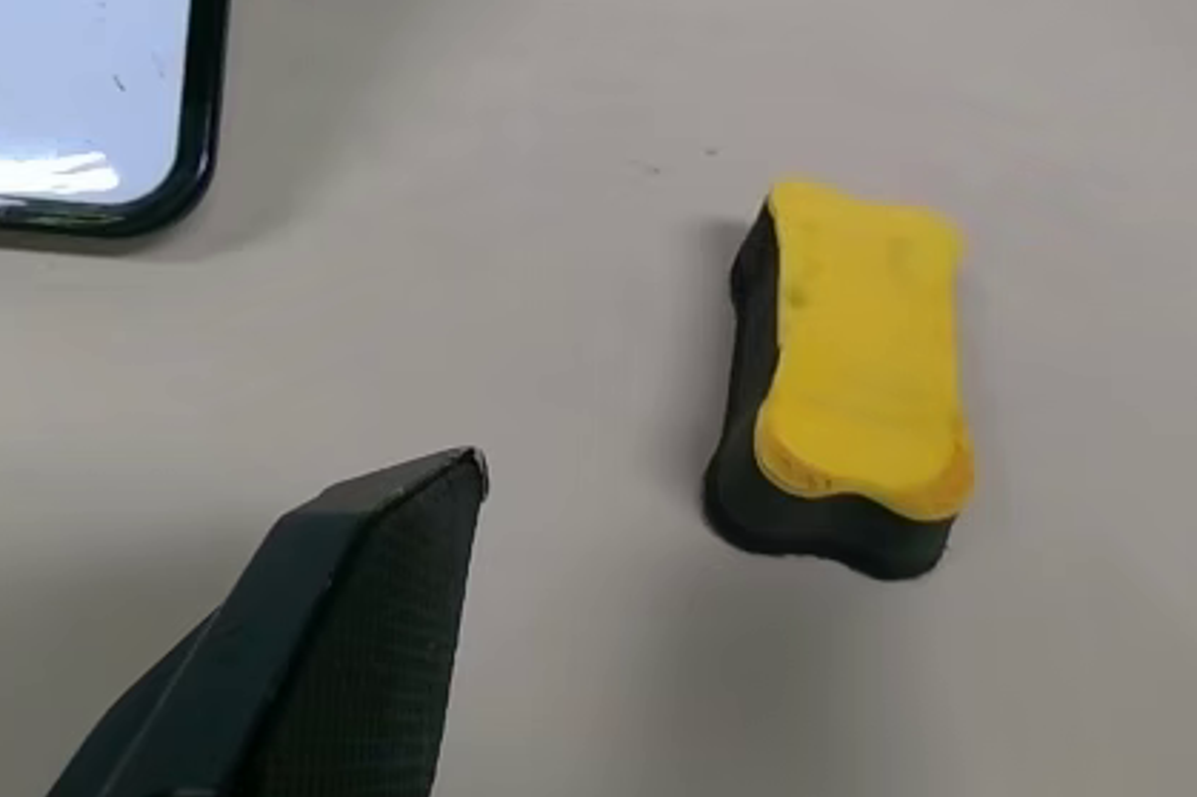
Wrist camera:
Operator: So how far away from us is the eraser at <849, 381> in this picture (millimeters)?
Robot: 146 mm
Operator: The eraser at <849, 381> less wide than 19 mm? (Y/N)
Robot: N
